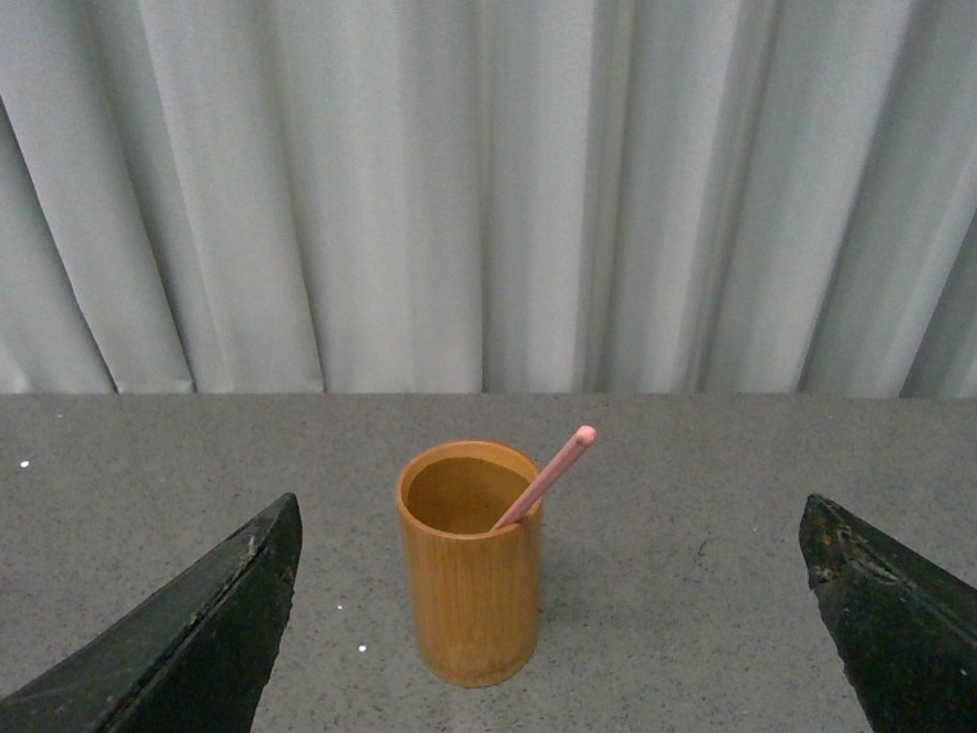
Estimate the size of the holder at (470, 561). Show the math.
Physical span ~ 15.0 cm
Edges: (468, 442), (468, 686)
Span in pixels = 686 - 442 = 244 px
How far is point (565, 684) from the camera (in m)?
0.37
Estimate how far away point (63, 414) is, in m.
0.62
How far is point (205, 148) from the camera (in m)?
0.51
